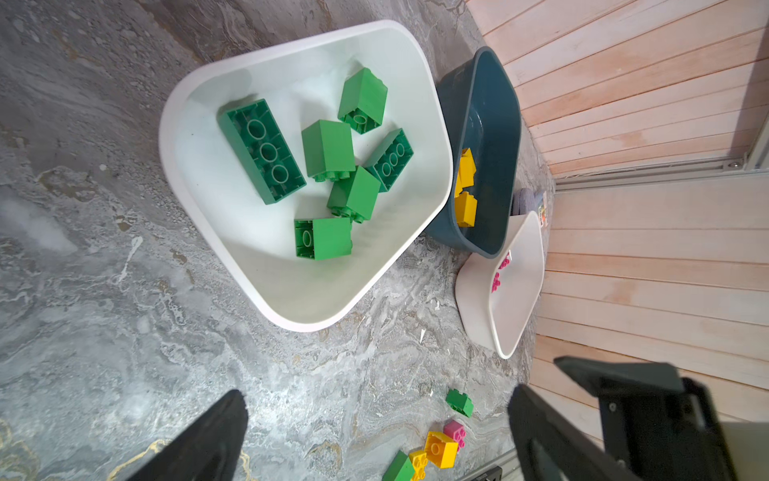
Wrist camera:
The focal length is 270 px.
Relative to the fingertips, is the green lego located at 364,94 or the white container located at 300,291 nearer?
Answer:
Go with the white container.
